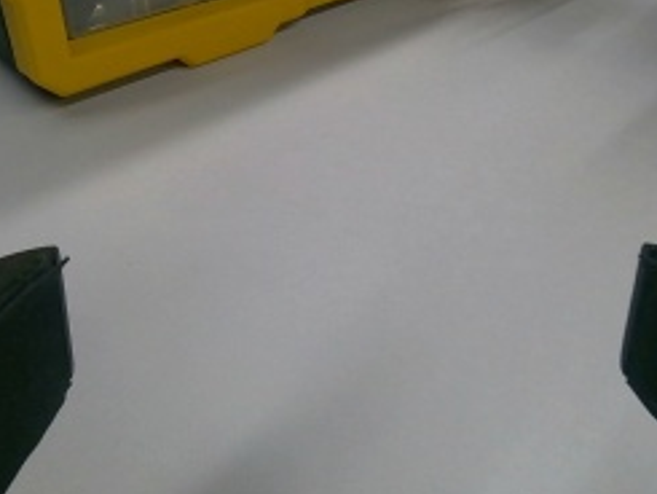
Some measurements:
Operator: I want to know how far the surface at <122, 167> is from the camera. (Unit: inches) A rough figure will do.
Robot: Close to 9 in.
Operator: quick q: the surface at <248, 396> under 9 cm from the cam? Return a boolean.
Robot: false
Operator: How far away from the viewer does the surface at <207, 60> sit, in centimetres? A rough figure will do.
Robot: Its depth is about 28 cm.
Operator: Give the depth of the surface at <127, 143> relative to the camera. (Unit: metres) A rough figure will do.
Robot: About 0.23 m.
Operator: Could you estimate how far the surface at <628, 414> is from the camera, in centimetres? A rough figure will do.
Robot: 17 cm, roughly.
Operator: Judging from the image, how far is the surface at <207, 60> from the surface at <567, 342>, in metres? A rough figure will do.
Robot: Approximately 0.20 m.
